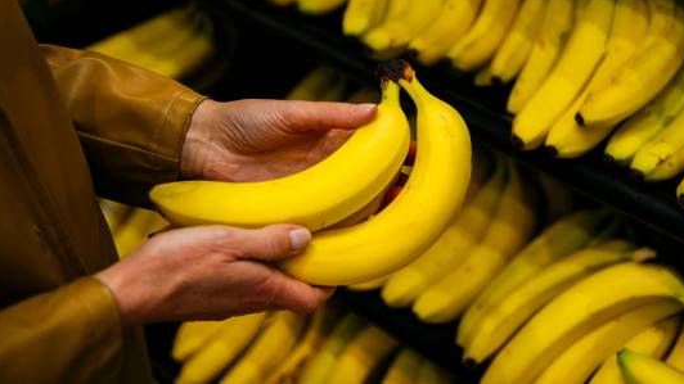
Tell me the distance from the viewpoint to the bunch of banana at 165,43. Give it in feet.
5.7
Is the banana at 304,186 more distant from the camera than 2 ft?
Yes
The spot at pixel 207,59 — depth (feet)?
5.7
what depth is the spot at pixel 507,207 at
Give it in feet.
4.8
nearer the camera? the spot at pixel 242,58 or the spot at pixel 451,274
spot at pixel 451,274
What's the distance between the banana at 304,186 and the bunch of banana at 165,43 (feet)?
2.4
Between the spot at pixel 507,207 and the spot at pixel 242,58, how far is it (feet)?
1.5
